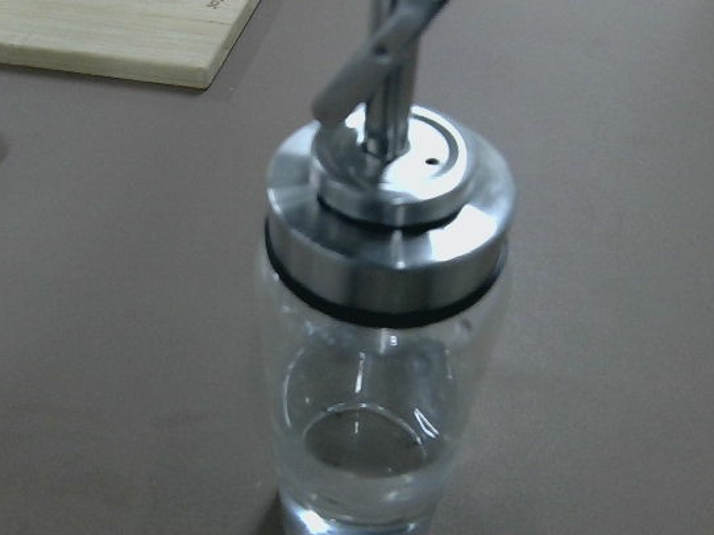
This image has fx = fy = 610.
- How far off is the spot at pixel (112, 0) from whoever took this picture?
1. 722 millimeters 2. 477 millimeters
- 2
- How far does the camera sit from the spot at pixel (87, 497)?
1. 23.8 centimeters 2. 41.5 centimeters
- 1
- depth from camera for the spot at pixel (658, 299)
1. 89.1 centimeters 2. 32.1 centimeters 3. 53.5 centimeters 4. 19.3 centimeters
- 2
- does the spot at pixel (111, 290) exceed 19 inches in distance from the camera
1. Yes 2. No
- 2
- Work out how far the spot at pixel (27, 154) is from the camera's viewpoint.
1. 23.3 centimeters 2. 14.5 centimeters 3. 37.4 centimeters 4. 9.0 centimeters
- 3
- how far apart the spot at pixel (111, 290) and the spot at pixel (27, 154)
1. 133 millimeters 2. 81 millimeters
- 1
